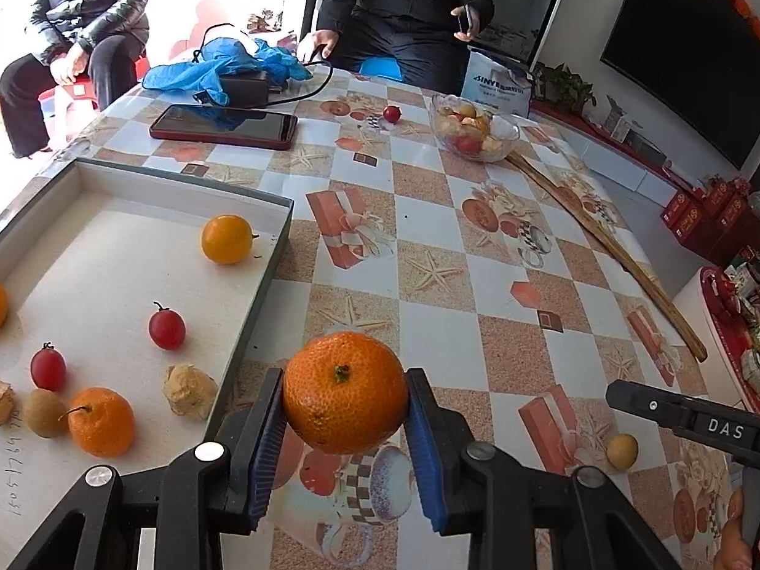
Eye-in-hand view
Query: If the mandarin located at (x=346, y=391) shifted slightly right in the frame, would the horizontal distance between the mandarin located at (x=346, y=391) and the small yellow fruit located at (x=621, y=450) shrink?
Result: yes
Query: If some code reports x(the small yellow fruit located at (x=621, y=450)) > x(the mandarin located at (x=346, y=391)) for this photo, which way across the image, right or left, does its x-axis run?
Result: right
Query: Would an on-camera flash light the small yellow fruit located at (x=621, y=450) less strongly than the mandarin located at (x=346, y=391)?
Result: yes
